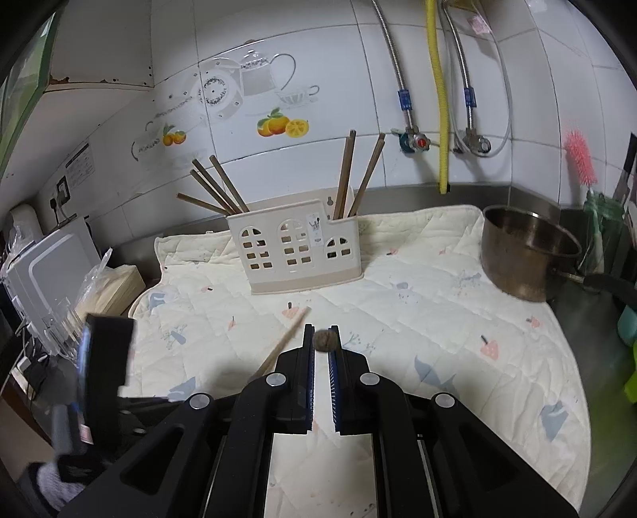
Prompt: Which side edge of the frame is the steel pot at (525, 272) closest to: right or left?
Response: right

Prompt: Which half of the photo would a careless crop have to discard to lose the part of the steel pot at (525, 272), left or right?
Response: right

